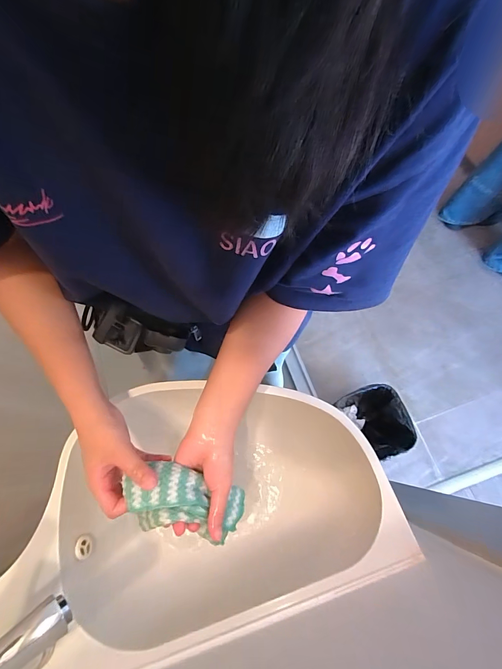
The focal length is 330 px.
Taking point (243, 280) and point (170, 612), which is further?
point (170, 612)

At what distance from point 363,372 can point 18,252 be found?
1.247 meters

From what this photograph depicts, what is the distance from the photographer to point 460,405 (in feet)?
4.252

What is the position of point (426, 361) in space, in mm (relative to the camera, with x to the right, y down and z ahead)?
(729, 111, 1375)

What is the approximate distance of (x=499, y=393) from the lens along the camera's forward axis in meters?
1.304

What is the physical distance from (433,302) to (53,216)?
5.117ft

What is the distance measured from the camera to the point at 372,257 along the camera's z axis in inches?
10.75

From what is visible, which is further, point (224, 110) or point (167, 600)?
point (167, 600)

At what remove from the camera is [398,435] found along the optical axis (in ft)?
3.410

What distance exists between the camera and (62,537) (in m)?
0.404

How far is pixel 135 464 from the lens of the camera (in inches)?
13.44

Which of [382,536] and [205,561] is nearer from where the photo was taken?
[382,536]

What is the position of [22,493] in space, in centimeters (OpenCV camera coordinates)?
(-43.8, 30.6, 63.4)

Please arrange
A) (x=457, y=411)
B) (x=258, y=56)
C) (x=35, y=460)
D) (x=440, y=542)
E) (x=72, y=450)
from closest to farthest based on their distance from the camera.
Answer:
(x=258, y=56)
(x=440, y=542)
(x=72, y=450)
(x=35, y=460)
(x=457, y=411)

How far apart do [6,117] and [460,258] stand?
1793 millimetres

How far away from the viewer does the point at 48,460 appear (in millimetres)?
690

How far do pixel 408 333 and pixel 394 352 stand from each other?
116mm

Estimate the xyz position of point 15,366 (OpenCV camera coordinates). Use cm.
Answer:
(-48.1, 6.6, 67.5)

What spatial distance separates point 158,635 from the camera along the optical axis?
426mm

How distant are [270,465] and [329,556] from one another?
152mm

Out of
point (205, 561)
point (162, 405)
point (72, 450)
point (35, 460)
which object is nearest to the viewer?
point (72, 450)

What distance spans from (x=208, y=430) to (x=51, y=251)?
23.3 cm

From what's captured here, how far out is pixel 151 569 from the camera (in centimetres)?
47.1
